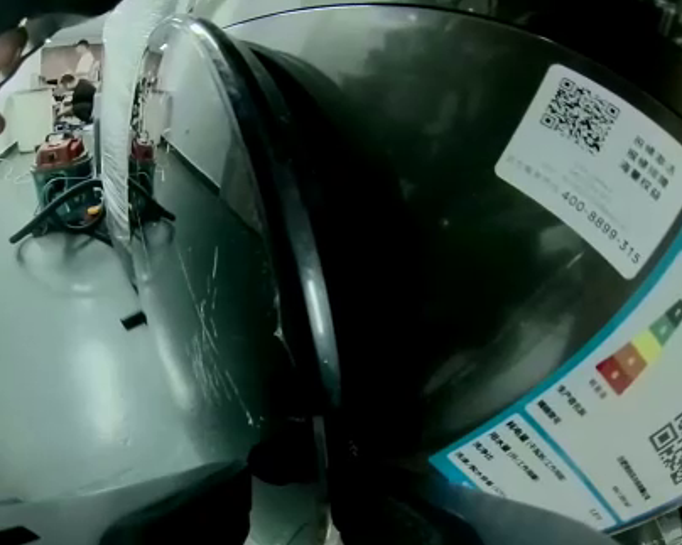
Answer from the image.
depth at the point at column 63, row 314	565 mm
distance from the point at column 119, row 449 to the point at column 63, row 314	557 mm
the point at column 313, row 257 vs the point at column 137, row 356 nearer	the point at column 313, row 257
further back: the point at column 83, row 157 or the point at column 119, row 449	the point at column 83, row 157
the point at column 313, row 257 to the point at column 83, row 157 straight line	1535 mm
